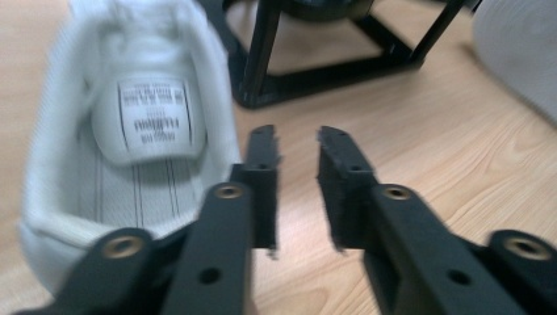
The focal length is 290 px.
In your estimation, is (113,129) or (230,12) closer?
(113,129)

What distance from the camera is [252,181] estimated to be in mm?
84

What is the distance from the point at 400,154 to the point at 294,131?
0.336ft

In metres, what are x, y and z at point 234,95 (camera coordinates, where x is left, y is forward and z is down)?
(0.037, 0.247, -0.054)

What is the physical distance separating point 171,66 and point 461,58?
1.452 feet

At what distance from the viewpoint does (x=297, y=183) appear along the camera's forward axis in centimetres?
21.5

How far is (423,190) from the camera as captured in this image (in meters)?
0.244

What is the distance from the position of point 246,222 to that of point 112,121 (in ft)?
0.377

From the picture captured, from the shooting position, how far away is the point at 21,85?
20.2 centimetres

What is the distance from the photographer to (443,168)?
10.57 inches

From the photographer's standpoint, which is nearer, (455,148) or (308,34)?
(455,148)

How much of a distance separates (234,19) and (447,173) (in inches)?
10.99

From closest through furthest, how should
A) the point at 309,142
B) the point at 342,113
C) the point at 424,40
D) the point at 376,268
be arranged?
the point at 376,268
the point at 309,142
the point at 342,113
the point at 424,40

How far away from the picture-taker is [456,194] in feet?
0.827

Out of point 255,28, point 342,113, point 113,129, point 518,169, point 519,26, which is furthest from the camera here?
point 519,26

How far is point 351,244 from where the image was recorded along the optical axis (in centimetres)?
8.9

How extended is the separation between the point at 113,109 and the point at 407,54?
34.3 cm

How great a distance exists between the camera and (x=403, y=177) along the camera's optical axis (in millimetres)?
248

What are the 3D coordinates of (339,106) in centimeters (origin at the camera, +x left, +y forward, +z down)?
(-6.2, 28.2, -5.0)

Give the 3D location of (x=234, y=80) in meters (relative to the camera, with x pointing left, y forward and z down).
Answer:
(0.037, 0.248, -0.067)

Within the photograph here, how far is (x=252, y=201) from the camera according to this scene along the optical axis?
0.080 metres

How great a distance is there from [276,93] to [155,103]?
0.125 m

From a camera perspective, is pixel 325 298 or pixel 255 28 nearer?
pixel 325 298
